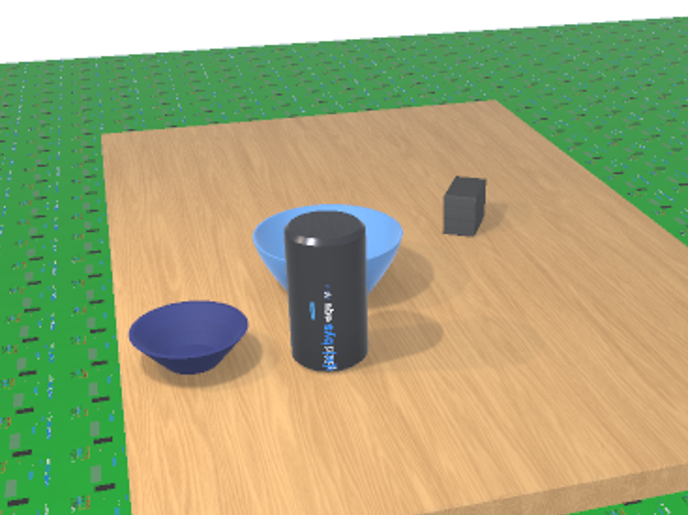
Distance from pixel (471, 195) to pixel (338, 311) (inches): 12.3 inches
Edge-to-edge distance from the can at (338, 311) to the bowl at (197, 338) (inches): 1.4 inches
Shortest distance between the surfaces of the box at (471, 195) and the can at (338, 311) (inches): 9.6 inches
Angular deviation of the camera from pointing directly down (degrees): 65 deg
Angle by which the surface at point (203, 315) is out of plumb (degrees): 40 deg
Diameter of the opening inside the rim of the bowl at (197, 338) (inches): 3.6 inches
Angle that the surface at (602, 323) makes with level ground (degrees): 0 deg
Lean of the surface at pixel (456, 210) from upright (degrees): 0 deg
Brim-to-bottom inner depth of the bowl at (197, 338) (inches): 1.1 inches
